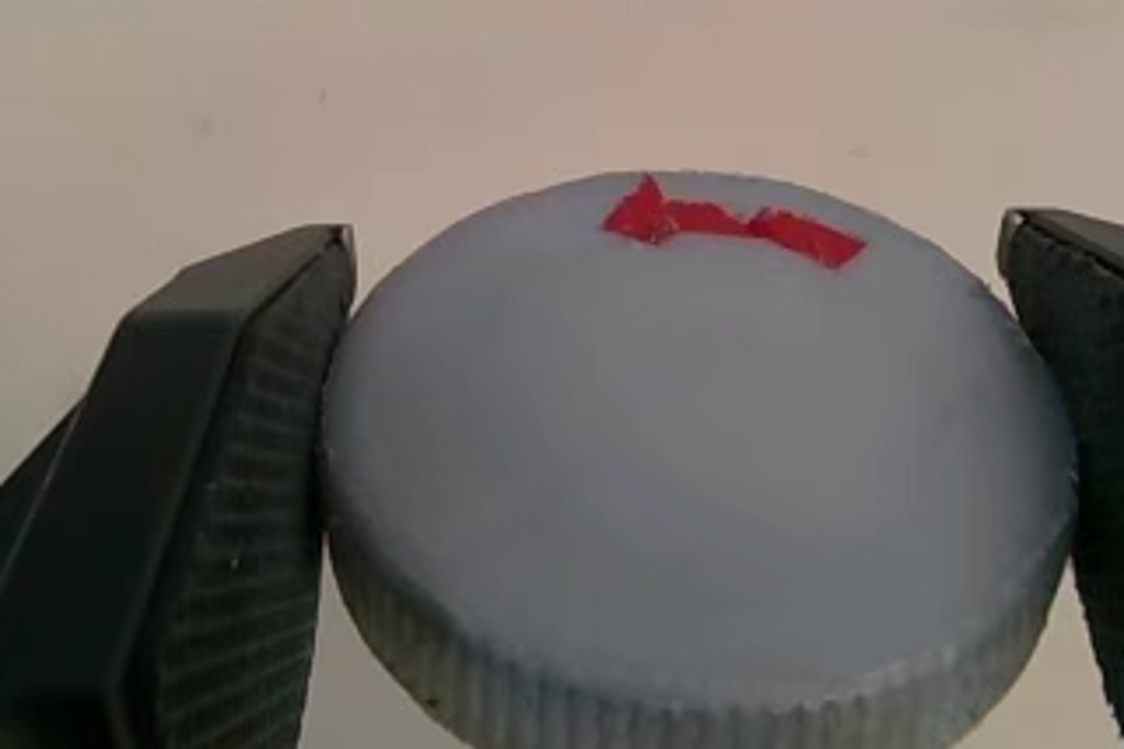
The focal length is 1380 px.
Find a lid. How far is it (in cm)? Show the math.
Pixel: (695, 484)
Edges: (323, 493), (1073, 493)
Size in the image = 1073 - 323 = 750 px
Physical size: about 4.5 cm
Depth = focal length * physical size / size in the image = 1380 * 4.5 / 750 = 8.3 cm
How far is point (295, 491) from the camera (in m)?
0.082
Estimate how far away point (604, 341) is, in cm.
8.6
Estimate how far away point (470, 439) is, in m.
0.081
